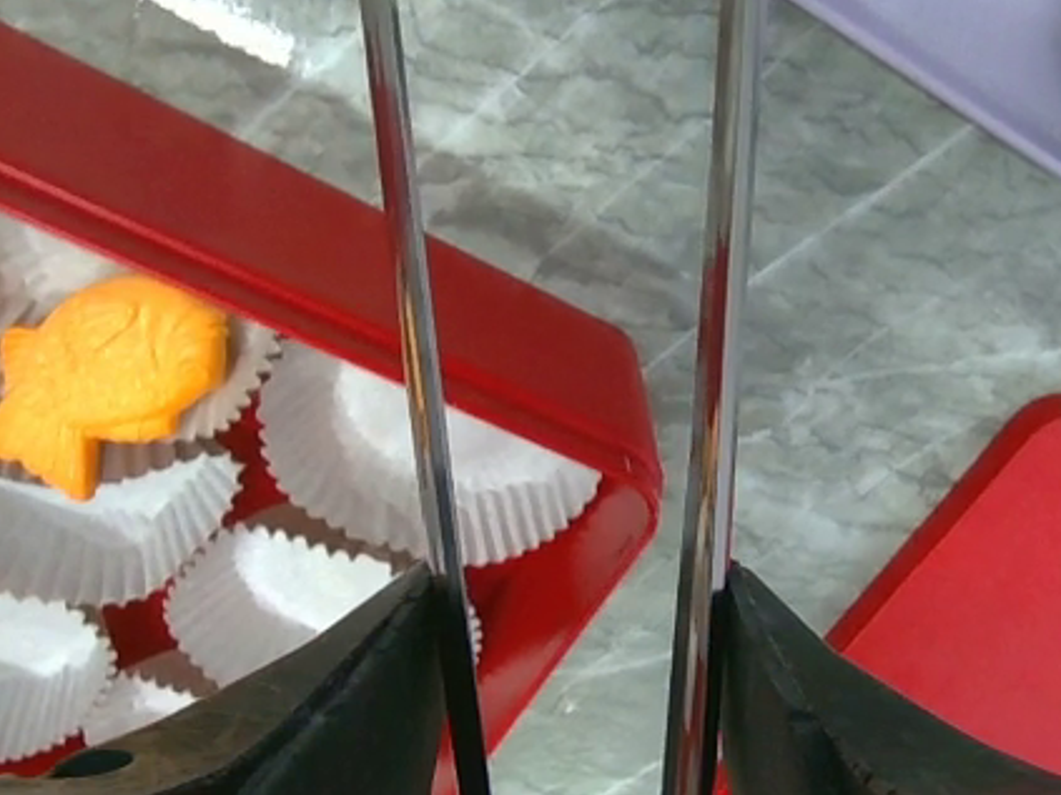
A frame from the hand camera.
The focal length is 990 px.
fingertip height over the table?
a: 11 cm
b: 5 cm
a
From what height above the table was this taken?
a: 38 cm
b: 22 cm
b
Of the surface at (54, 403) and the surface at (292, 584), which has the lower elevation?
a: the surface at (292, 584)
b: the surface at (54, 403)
a
